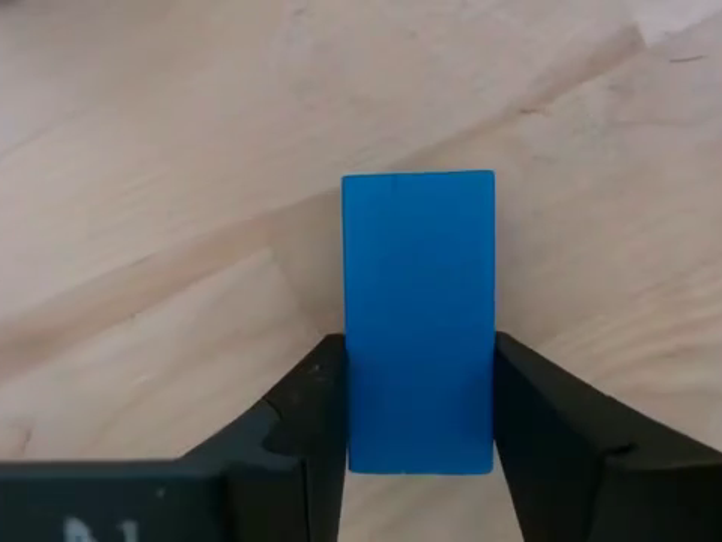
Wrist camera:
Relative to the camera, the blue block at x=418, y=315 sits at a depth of 0.08 meters.
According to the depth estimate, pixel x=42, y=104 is 0.10 meters from the camera.
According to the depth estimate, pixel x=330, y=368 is 0.08 meters from the camera.
